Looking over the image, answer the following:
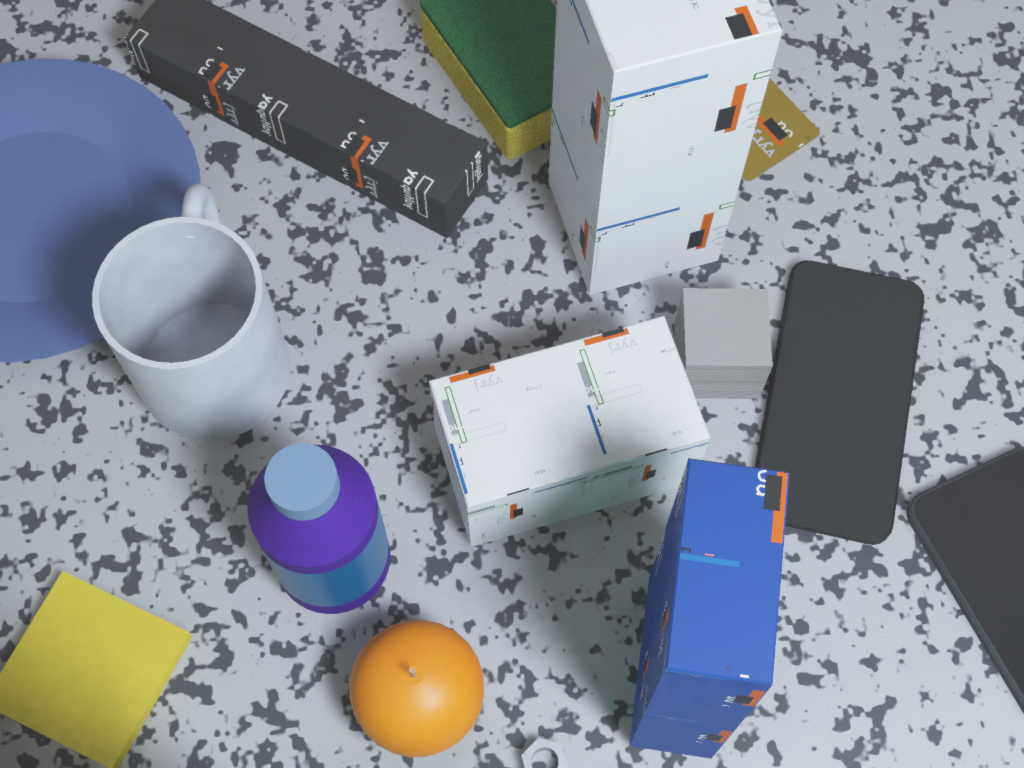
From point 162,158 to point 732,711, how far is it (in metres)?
0.434

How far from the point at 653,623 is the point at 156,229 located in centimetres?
29.5

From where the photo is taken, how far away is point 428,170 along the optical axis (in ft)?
2.494

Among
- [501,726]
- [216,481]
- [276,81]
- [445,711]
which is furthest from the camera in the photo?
[276,81]

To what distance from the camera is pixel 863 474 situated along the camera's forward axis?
28.63 inches

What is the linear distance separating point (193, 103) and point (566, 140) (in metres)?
0.230

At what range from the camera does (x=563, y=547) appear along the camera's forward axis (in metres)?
0.721

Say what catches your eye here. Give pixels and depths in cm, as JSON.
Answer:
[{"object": "mug", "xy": [190, 315], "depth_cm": 76.6}, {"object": "sponge", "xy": [498, 63], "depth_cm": 78.7}]

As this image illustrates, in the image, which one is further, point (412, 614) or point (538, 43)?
point (538, 43)

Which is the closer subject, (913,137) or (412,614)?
(412,614)

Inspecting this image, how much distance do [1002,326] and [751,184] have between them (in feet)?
0.503

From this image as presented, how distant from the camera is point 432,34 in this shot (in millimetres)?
813

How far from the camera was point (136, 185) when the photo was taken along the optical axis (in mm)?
794

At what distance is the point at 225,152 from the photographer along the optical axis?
0.809 meters

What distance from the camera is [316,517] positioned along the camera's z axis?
2.012 ft

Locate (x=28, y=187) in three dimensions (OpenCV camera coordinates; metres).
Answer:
(-0.264, -0.107, 0.796)

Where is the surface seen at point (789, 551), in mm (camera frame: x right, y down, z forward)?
(137, 83, 720)

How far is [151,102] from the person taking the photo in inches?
31.63
